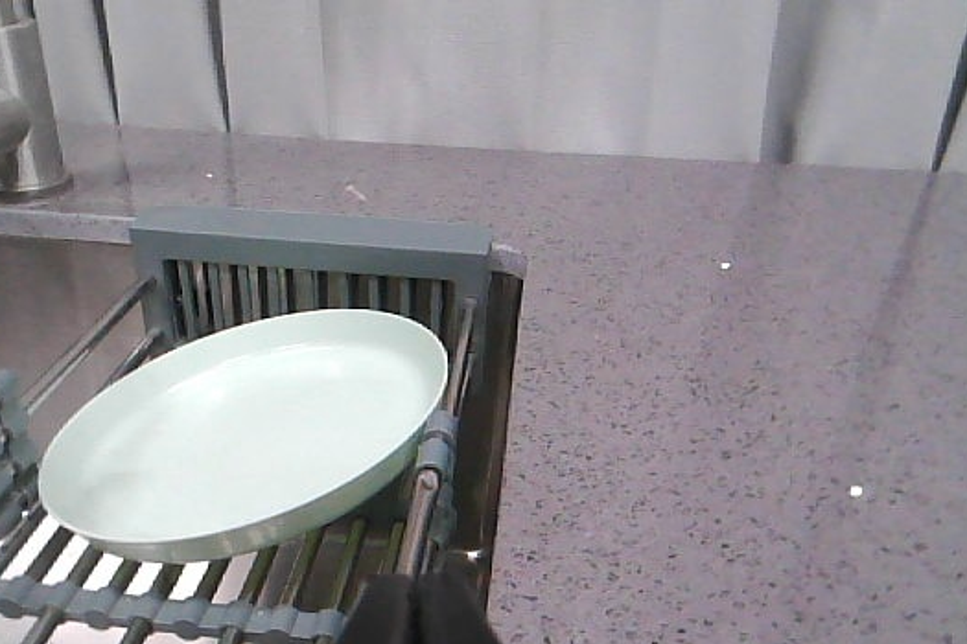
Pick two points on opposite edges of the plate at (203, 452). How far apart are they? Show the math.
Real size: about 16.9 cm
Endpoints: (44, 506), (446, 372)
Apparent size = sqrt((446 - 44)^2 + (506 - 372)^2) = 424 px
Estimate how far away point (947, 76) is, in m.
0.55
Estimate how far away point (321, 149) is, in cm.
61.6
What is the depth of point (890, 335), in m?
0.37
